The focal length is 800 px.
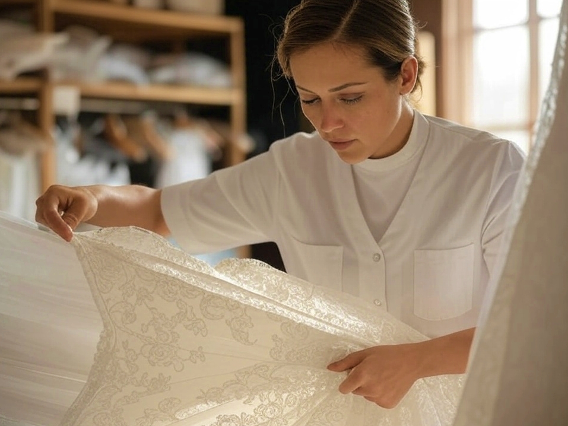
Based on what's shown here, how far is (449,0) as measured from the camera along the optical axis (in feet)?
11.8

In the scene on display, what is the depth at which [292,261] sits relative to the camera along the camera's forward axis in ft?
5.32

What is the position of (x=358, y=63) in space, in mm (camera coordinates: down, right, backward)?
(-244, 121, -1311)

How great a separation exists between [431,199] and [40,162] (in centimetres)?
221

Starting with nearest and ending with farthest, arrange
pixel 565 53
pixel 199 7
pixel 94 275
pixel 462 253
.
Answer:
pixel 565 53, pixel 94 275, pixel 462 253, pixel 199 7

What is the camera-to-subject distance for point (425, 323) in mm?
1436

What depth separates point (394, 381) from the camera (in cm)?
115

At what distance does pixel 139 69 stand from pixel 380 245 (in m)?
2.47

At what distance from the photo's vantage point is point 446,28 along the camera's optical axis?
3607 mm

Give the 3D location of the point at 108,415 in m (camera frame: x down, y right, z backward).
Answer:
(0.29, -0.25, -1.16)

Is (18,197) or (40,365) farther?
(18,197)

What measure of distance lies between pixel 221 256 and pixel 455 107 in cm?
128

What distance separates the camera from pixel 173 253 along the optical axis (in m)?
1.26

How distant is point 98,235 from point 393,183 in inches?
22.6

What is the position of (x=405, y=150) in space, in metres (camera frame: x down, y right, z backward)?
(-0.12, 0.23, -1.50)

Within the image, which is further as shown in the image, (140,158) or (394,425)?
(140,158)

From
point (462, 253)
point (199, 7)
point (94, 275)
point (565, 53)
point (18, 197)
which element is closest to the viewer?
point (565, 53)

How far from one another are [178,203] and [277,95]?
2620 millimetres

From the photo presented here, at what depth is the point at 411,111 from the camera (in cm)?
153

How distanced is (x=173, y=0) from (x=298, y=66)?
105 inches

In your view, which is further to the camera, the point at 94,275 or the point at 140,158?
the point at 140,158

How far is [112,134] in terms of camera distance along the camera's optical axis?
11.9 feet

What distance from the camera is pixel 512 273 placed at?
0.75 m
